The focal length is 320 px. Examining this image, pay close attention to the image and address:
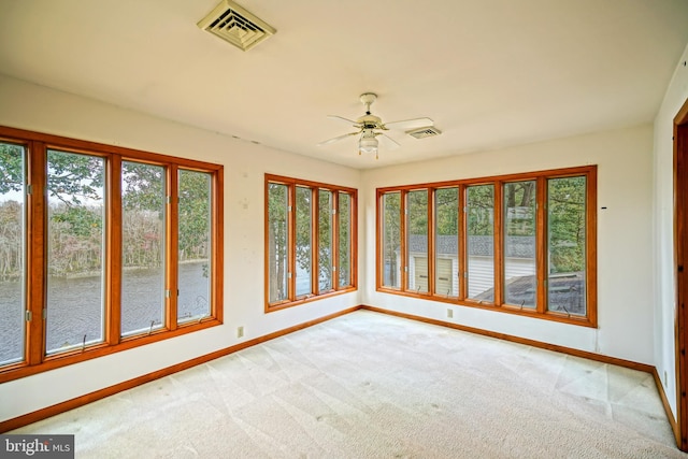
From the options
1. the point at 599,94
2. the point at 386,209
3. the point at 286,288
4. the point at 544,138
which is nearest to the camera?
the point at 599,94

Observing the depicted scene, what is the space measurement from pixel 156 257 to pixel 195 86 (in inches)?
70.0

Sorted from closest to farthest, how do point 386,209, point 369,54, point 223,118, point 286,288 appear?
point 369,54 → point 223,118 → point 286,288 → point 386,209

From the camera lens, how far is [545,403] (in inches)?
107

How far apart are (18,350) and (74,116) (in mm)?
1916

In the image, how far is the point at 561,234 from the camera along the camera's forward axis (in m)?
3.97

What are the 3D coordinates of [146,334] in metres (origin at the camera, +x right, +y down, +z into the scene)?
(-1.93, 1.03, 3.15)

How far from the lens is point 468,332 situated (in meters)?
4.55

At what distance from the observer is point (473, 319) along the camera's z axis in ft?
15.0

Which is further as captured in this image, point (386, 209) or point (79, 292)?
point (386, 209)

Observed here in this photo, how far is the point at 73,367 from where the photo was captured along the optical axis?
8.74 feet

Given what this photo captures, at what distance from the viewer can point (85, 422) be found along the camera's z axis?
2.43 meters

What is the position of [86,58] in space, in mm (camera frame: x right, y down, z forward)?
(-1675, -1112, 2092)

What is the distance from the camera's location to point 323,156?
4805 millimetres

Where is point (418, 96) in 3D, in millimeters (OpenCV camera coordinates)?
(613, -1093, 2637)

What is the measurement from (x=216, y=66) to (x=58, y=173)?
1742 millimetres

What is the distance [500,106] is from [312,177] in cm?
278

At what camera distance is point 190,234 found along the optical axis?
11.6ft

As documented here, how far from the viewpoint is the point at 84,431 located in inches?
91.8

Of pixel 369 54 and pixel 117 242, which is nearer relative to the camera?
pixel 369 54

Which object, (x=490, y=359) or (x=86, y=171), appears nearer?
(x=86, y=171)

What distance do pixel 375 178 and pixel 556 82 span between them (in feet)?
11.3

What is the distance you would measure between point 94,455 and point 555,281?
15.6 feet
